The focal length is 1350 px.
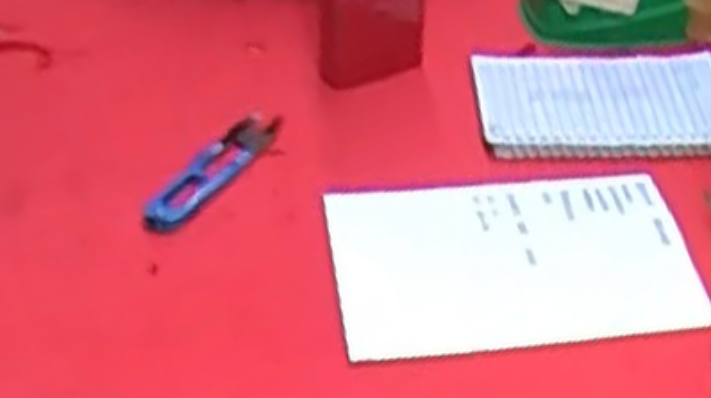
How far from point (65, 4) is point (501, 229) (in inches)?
11.97

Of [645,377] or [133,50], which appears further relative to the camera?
[133,50]

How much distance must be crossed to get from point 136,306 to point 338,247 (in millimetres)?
103

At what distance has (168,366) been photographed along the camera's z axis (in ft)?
1.82

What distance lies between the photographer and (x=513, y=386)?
1.857 ft

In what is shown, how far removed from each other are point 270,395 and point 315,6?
267 mm

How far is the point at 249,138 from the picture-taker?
0.69m

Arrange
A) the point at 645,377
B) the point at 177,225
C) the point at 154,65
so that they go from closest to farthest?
the point at 645,377
the point at 177,225
the point at 154,65

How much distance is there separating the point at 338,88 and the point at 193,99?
76 millimetres

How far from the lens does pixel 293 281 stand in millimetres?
604

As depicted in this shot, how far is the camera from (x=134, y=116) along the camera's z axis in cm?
68.6

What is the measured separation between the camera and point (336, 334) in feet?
1.91

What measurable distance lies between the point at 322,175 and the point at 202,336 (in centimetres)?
12.1

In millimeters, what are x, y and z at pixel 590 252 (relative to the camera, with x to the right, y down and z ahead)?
(110, 25, 632)

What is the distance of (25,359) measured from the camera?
0.55 m

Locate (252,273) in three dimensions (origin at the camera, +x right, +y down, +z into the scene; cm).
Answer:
(-4.5, 3.3, 59.9)

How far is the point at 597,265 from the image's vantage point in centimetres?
62.7

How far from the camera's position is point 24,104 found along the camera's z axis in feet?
2.29

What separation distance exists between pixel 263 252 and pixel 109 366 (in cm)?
9.1

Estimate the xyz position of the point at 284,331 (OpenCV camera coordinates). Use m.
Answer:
(-0.030, 0.056, 0.580)

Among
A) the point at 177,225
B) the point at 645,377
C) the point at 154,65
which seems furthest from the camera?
the point at 154,65

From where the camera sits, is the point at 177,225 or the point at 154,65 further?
the point at 154,65
